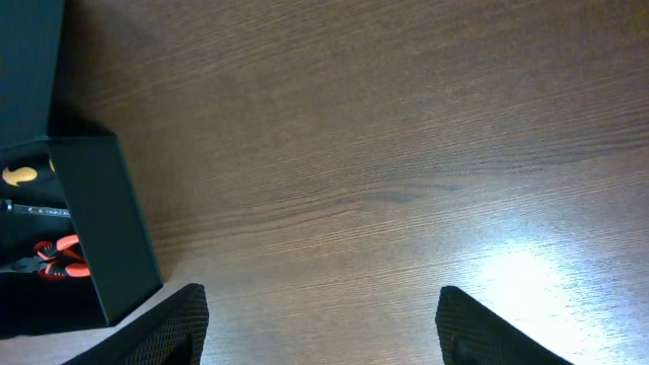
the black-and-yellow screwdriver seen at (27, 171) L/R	left
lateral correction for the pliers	left
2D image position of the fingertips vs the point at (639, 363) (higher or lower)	higher
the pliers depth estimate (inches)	15
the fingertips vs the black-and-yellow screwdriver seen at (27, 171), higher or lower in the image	lower
